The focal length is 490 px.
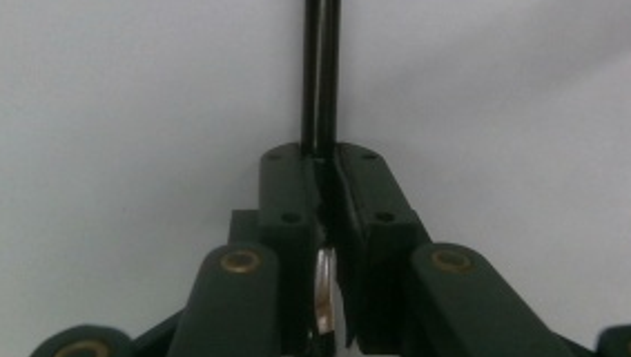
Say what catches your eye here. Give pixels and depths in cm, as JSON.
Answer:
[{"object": "thin black brush", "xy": [319, 21], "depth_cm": 10.3}]

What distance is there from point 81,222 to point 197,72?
0.139 ft

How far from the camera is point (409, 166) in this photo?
4.51 inches

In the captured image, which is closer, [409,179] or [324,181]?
[324,181]

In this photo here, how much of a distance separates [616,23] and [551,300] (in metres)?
0.07

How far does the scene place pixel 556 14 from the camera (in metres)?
0.12

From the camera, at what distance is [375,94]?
0.364 feet

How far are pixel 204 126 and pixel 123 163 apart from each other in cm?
2.0

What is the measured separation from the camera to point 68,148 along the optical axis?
10.2cm

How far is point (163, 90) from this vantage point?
0.10 metres

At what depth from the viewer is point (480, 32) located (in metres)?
0.11

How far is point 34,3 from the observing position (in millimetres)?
97

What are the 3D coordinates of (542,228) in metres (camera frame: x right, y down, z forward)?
(0.054, 0.012, 0.122)

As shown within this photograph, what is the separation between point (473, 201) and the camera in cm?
11.8

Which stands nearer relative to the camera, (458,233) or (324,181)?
(324,181)

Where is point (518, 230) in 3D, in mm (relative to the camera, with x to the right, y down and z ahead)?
(48, 12, 121)
